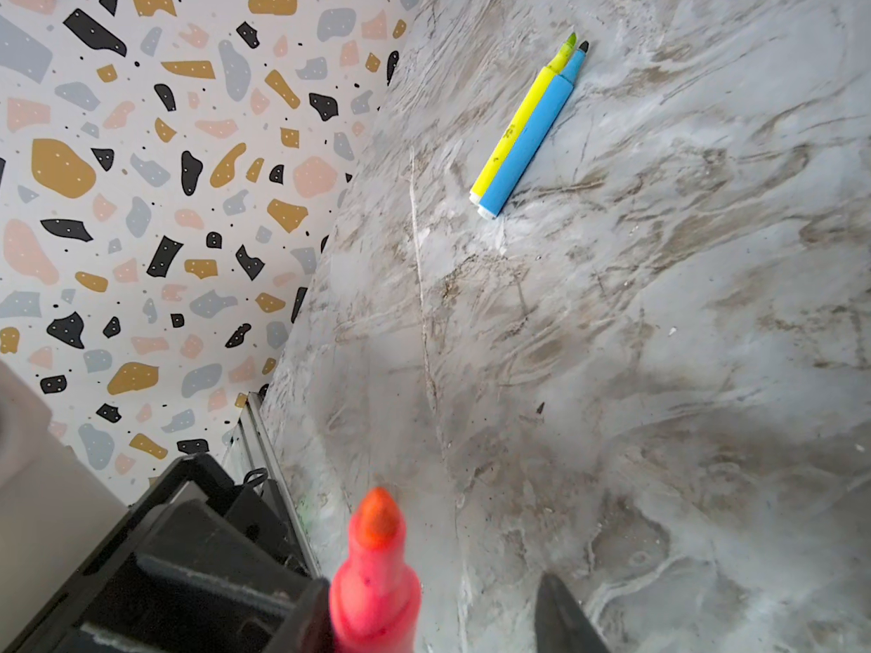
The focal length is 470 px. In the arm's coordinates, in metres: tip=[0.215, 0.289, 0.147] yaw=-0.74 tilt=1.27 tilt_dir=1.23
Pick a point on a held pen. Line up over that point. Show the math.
Held pen: pixel (376, 592)
Going straight down, the gripper lands at: (729, 631)
Gap right in the picture ≈ 0.020 m, ignoring height (the point only appears left of the landing spot because of the viewpoint)
Gap up in the picture ≈ -0.002 m
Picture right, in the arm's axes = (cos(yaw), sin(yaw)) = (cos(-0.74), sin(-0.74)) = (0.738, -0.674)
Picture up, in the arm's axes = (-sin(yaw), cos(yaw)) = (0.674, 0.738)
Move = gap right × picture right + gap up × picture up = 0.020 × (0.738, -0.674) + (-0.002) × (0.674, 0.738) = (0.013, -0.015) m
Target = tip + move = (0.215, 0.289) + (0.013, -0.015) = (0.228, 0.274) m
Distance to move = √(0.013² + (-0.015)²) = 0.01985 m
Lined up before moving (within 0.02 m)? 0.01985 < 0.02, so yes
